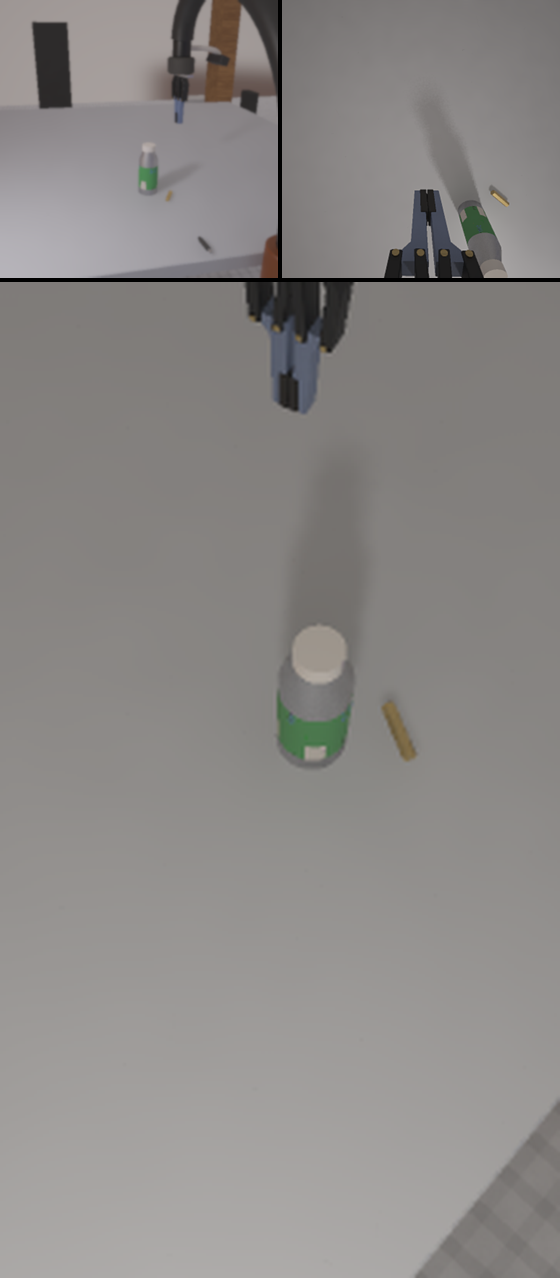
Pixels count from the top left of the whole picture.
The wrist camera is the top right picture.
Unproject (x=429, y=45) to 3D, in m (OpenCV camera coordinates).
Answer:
(0.010, -0.121, 0.249)

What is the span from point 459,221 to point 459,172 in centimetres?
10.8

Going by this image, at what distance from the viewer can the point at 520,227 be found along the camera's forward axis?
1.220 feet

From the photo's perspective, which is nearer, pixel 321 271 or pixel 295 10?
pixel 295 10

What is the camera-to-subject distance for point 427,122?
0.287 m

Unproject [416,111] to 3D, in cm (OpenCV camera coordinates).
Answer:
(-0.6, -4.0, 28.1)

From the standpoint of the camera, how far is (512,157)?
0.315 meters

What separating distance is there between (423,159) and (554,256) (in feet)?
1.152

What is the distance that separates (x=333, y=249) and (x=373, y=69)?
0.363 metres

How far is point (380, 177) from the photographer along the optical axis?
0.321m

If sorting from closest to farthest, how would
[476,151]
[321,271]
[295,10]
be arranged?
[295,10]
[476,151]
[321,271]

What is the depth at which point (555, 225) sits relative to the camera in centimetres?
37.3

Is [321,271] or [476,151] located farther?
[321,271]

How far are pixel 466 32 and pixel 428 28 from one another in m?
0.049

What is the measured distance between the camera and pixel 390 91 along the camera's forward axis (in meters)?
0.268

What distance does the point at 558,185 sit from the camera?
33.9 cm

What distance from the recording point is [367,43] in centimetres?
24.4
